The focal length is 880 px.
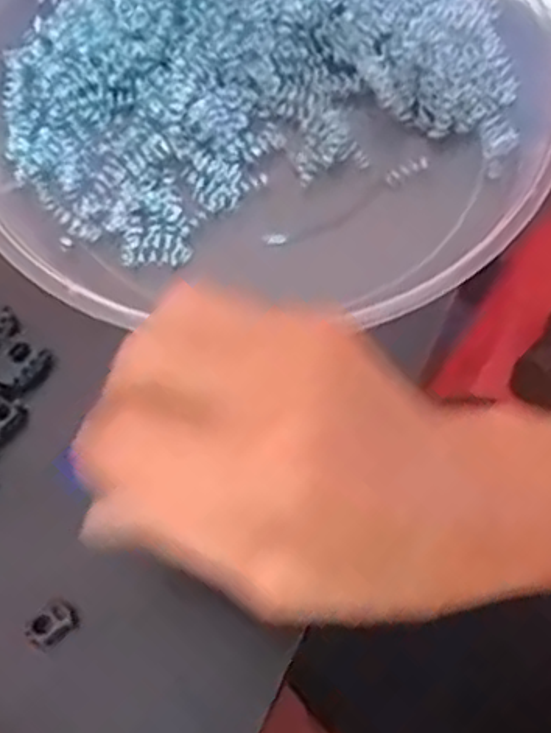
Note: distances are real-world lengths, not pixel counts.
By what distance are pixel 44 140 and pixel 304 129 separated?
0.350ft

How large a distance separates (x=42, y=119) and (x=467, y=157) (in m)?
0.176

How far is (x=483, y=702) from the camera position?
50.1cm

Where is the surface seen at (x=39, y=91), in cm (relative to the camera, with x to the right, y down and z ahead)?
(-9.7, -11.4, 37.5)

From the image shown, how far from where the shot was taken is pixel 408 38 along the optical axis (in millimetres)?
363

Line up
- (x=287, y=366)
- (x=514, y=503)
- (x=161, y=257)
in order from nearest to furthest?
(x=287, y=366) < (x=514, y=503) < (x=161, y=257)

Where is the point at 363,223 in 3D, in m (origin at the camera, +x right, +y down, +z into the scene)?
(0.037, -0.059, 0.366)

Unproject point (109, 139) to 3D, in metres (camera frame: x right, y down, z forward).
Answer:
(-0.068, -0.093, 0.372)

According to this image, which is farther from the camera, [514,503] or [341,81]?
[341,81]

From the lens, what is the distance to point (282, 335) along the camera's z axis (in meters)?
0.232

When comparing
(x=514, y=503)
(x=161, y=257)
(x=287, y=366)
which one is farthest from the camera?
(x=161, y=257)

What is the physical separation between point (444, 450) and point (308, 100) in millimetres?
189

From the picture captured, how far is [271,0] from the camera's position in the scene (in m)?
0.376

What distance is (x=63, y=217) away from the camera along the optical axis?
0.358m

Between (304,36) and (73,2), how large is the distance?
0.098 metres

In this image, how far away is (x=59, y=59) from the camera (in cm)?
37.9

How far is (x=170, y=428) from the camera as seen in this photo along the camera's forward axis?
0.226 m

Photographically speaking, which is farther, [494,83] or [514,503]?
[494,83]

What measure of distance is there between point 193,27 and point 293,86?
50mm

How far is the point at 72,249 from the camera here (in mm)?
353

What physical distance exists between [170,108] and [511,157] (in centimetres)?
14.1

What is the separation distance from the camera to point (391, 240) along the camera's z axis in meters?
0.365
